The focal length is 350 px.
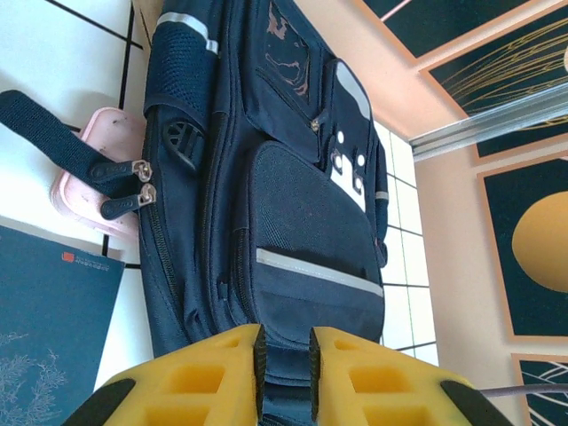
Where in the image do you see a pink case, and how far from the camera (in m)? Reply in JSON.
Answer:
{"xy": [77, 184], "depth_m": 0.232}

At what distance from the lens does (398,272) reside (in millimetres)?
592

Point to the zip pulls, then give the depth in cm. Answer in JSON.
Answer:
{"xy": [140, 169], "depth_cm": 22.3}

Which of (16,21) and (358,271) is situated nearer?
(16,21)

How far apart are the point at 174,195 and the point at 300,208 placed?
0.108 metres

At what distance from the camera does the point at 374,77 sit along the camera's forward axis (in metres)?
0.576

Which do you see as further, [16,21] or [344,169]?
[344,169]

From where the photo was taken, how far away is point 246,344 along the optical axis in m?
0.078

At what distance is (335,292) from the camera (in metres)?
0.302

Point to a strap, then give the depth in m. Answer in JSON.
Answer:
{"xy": [44, 124], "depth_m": 0.218}

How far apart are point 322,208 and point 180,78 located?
159 millimetres

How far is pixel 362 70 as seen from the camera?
1.834 ft

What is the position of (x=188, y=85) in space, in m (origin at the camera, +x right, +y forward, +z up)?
(-0.067, 0.252, 0.093)

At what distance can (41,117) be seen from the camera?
218mm

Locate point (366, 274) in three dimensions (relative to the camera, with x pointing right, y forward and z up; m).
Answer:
(0.087, 0.361, -0.061)

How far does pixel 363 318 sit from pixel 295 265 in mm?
110

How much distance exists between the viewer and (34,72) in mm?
252

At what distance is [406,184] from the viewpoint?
2.273 feet

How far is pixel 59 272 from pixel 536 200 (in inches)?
29.53

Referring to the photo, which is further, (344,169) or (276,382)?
(344,169)
